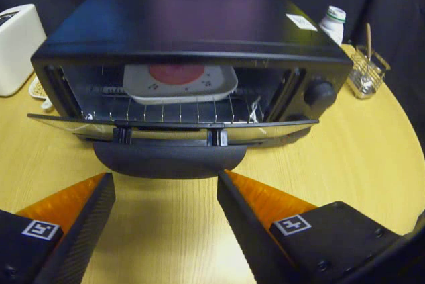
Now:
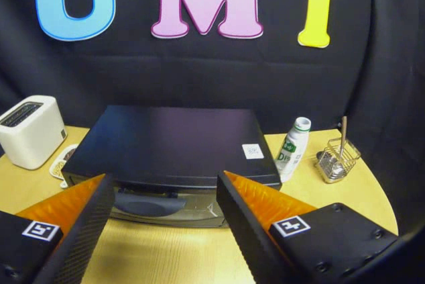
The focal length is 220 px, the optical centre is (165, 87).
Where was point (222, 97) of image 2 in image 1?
out of view
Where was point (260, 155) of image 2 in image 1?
[312, 27]
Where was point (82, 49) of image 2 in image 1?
out of view
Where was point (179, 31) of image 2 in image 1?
out of view
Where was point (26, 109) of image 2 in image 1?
out of view
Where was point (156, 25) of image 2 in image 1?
out of view
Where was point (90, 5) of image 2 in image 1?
out of view
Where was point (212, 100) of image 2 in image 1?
hidden
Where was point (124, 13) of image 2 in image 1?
out of view
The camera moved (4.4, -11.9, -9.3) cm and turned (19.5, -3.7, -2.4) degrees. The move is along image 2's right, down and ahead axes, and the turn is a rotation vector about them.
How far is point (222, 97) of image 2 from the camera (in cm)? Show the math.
Match in image 1: out of view, so can't triangulate
Depth by eye: about 76.9 cm
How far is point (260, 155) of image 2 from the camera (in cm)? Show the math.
Match in image 1: (312, 27)
Lens distortion: too large to triangulate
Depth by eye: about 30.3 cm
